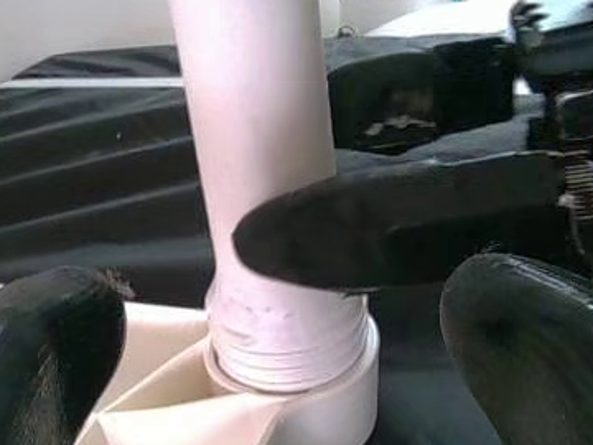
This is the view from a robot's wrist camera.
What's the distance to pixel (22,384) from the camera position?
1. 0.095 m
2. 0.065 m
2
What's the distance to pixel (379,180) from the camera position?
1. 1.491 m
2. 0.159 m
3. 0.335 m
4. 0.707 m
2
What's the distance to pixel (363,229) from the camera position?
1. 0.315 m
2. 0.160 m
2
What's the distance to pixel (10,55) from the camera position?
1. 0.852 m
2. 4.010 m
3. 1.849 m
1
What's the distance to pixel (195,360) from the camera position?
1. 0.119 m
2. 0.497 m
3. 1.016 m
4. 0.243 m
4
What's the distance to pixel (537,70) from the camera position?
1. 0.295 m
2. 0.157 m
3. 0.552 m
2
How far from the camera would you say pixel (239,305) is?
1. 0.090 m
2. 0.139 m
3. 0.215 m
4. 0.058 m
3
